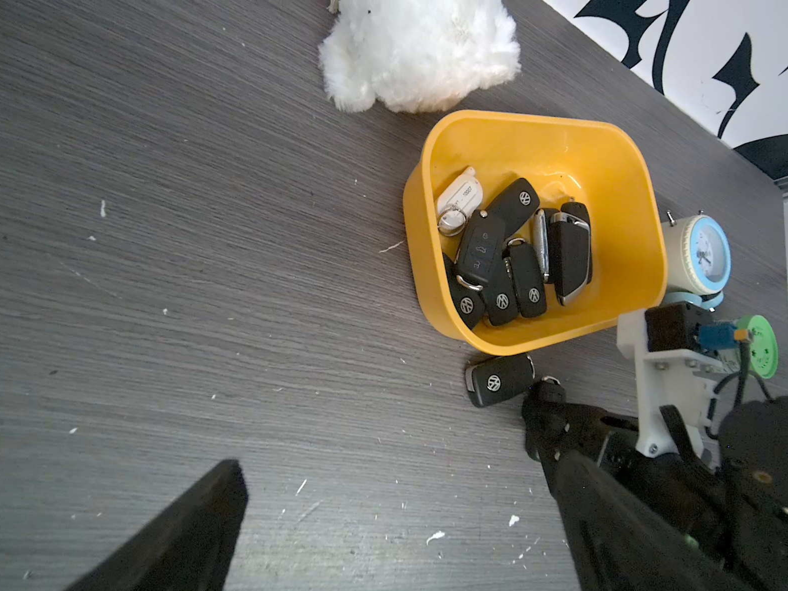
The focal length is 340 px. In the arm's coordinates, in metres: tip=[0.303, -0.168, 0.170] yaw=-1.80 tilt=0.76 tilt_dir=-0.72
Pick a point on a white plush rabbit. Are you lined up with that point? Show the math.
White plush rabbit: at (411, 53)
Going straight down, the gripper lands at: (305, 407)
Offset right in the image ≈ 0.047 m
Offset up in the image ≈ 0.222 m
Image right, in the arm's axes = (cos(yaw), sin(yaw)) = (cos(-1.80), sin(-1.80)) = (-0.227, -0.974)
Image up, in the arm's axes = (-sin(yaw), cos(yaw)) = (0.974, -0.227)
Move = offset right * image right + offset up * image up = 0.047 * (-0.227, -0.974) + 0.222 * (0.974, -0.227) = (0.206, -0.096) m
New position = tip + move = (0.303, -0.168) + (0.206, -0.096) = (0.509, -0.264) m
Distance to move = sqrt(0.206^2 + (-0.096)^2) = 0.227 m
Lined up (within 0.02 m)? 0.227 >= 0.02, so no
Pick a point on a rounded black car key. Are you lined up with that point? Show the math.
Rounded black car key: at (484, 234)
Going straight down, the gripper lands at: (305, 407)
Offset right in the image ≈ 0.134 m
Offset up in the image ≈ 0.127 m
Image right, in the arm's axes = (cos(yaw), sin(yaw)) = (cos(-1.80), sin(-1.80)) = (-0.227, -0.974)
Image up, in the arm's axes = (-sin(yaw), cos(yaw)) = (0.974, -0.227)
Move = offset right * image right + offset up * image up = 0.134 * (-0.227, -0.974) + 0.127 * (0.974, -0.227) = (0.093, -0.159) m
New position = tip + move = (0.303, -0.168) + (0.093, -0.159) = (0.396, -0.327) m
Distance to move = sqrt(0.093^2 + (-0.159)^2) = 0.184 m
Lined up (within 0.02 m)? 0.184 >= 0.02, so no
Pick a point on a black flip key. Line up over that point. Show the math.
Black flip key: at (467, 301)
Going straight down, the gripper lands at: (305, 407)
Offset right in the image ≈ 0.122 m
Offset up in the image ≈ 0.075 m
Image right, in the arm's axes = (cos(yaw), sin(yaw)) = (cos(-1.80), sin(-1.80)) = (-0.227, -0.974)
Image up, in the arm's axes = (-sin(yaw), cos(yaw)) = (0.974, -0.227)
Move = offset right * image right + offset up * image up = 0.122 * (-0.227, -0.974) + 0.075 * (0.974, -0.227) = (0.045, -0.136) m
New position = tip + move = (0.303, -0.168) + (0.045, -0.136) = (0.348, -0.304) m
Distance to move = sqrt(0.045^2 + (-0.136)^2) = 0.143 m
Lined up already (within 0.02 m)? 0.143 >= 0.02, so no
